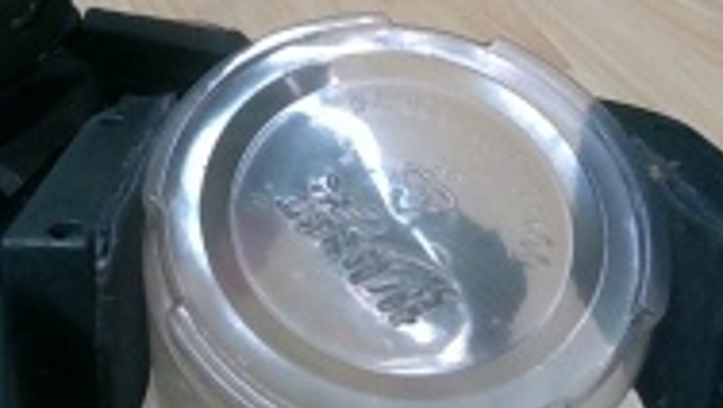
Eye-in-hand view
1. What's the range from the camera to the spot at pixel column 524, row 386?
I'd say 7.9 centimetres.
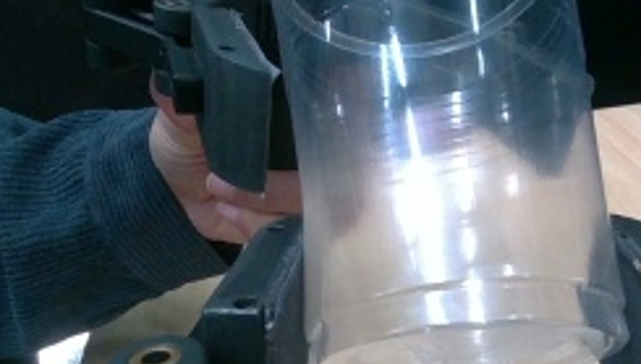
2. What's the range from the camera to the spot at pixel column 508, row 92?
I'd say 7.8 centimetres.
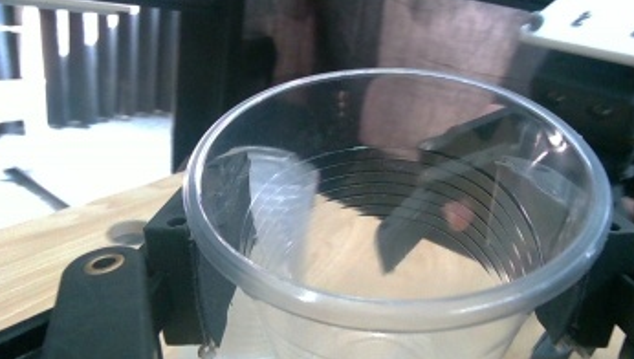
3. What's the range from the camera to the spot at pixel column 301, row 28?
I'd say 145.2 centimetres.
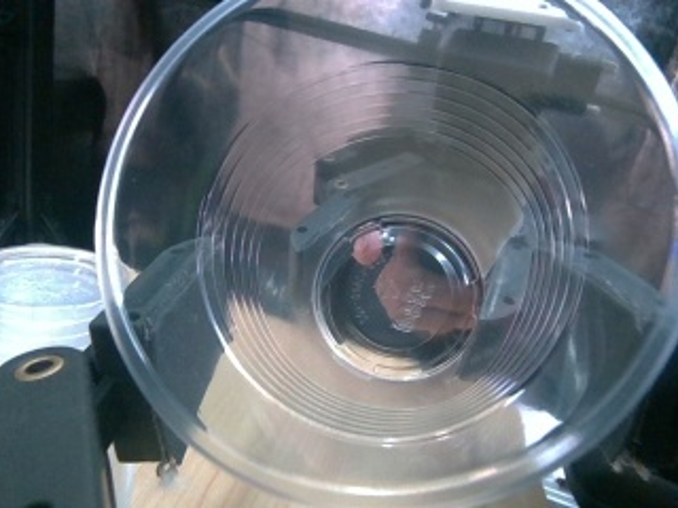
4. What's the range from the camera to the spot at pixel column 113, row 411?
I'd say 8.0 centimetres.
